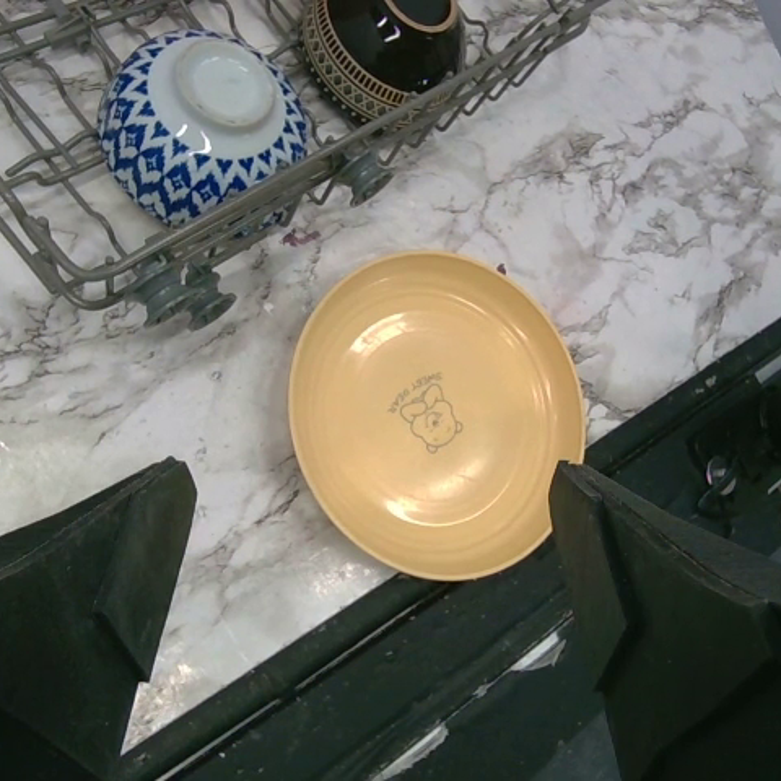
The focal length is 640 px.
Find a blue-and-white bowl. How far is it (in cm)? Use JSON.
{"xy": [200, 117], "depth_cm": 31.4}
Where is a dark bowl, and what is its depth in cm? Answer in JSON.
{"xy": [378, 52], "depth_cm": 37.6}
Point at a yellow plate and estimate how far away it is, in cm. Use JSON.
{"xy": [435, 394], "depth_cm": 40.6}
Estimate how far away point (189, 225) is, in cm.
26.7
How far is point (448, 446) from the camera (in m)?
0.403
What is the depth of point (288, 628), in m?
0.348
